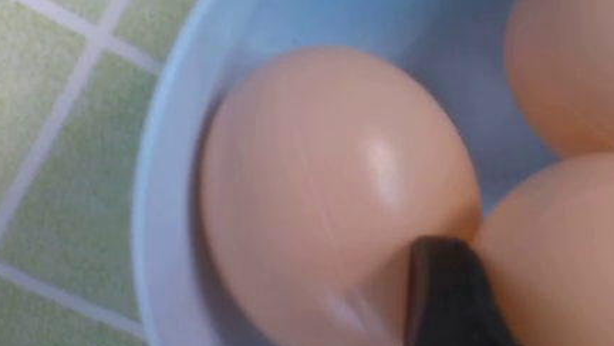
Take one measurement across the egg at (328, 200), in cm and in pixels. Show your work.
Real span ≈ 4.3 cm
Opposite edges: (255, 323), (405, 75)
Apparent span = √((405 − 255)² + (323 − 75)²) = 290 px
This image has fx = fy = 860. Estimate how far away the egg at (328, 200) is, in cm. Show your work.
Depth = focal length × real span ÷ apparent span = 860 × 4.3 ÷ 290 = 12.8 cm
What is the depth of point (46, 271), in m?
0.16
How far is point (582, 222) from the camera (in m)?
0.11
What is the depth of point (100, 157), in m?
0.16
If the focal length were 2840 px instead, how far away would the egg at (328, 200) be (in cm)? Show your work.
Depth = focal length × real span ÷ apparent span = 2840 × 4.3 ÷ 290 = 42.1 cm
